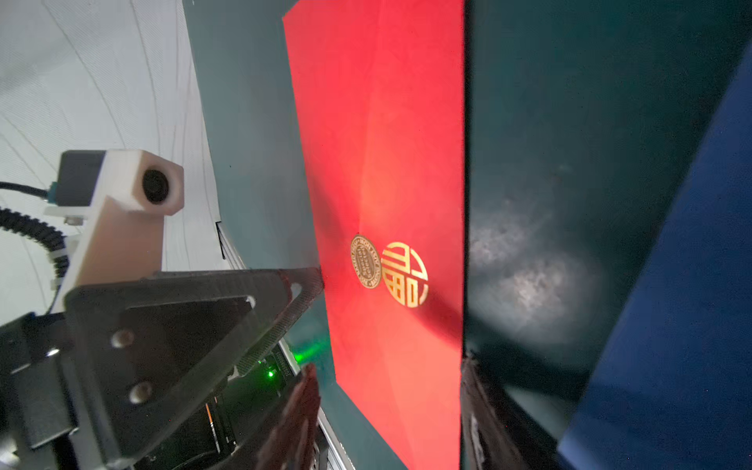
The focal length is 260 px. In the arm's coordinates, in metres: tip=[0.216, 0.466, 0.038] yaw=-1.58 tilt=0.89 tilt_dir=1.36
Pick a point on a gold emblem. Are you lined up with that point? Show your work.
Gold emblem: at (403, 279)
Where the gripper would land if lowered straight down: (425, 350)
Gap right in the image: about -0.013 m
Gap up in the image: about 0.026 m
Image right, in the arm's axes = (cos(yaw), sin(yaw)) = (cos(-1.58), sin(-1.58)) = (-0.009, -1.000)
Image up, in the arm's axes = (-sin(yaw), cos(yaw)) = (1.000, -0.009)
Move = gap right * image right + gap up * image up = -0.013 * (-0.009, -1.000) + 0.026 * (1.000, -0.009) = (0.026, 0.013) m
New position = tip + move = (0.216, 0.466) + (0.026, 0.013) = (0.242, 0.479) m
Distance to move = sqrt(0.026^2 + 0.013^2) = 0.029 m
Lined up (within 0.02 m)? 0.029 >= 0.02, so no
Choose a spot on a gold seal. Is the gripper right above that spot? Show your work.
Gold seal: at (364, 255)
Where the gripper would land if lowered straight down: (425, 350)
Gap right in the image: about -0.040 m
Gap up in the image: about 0.028 m
Image right, in the arm's axes = (cos(yaw), sin(yaw)) = (cos(-1.58), sin(-1.58)) = (-0.009, -1.000)
Image up, in the arm's axes = (-sin(yaw), cos(yaw)) = (1.000, -0.009)
Move = gap right * image right + gap up * image up = -0.040 * (-0.009, -1.000) + 0.028 * (1.000, -0.009) = (0.028, 0.040) m
New position = tip + move = (0.216, 0.466) + (0.028, 0.040) = (0.244, 0.506) m
Distance to move = sqrt(0.028^2 + 0.040^2) = 0.049 m
Lined up (within 0.02 m)? 0.049 >= 0.02, so no
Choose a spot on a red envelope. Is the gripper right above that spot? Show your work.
Red envelope: at (377, 54)
Where the gripper would land if lowered straight down: (425, 350)
Gap right in the image: about -0.025 m
Gap up in the image: about 0.104 m
Image right, in the arm's axes = (cos(yaw), sin(yaw)) = (cos(-1.58), sin(-1.58)) = (-0.009, -1.000)
Image up, in the arm's axes = (-sin(yaw), cos(yaw)) = (1.000, -0.009)
Move = gap right * image right + gap up * image up = -0.025 * (-0.009, -1.000) + 0.104 * (1.000, -0.009) = (0.104, 0.024) m
New position = tip + move = (0.216, 0.466) + (0.104, 0.024) = (0.320, 0.490) m
Distance to move = sqrt(0.104^2 + 0.024^2) = 0.107 m
Lined up (within 0.02 m)? 0.107 >= 0.02, so no
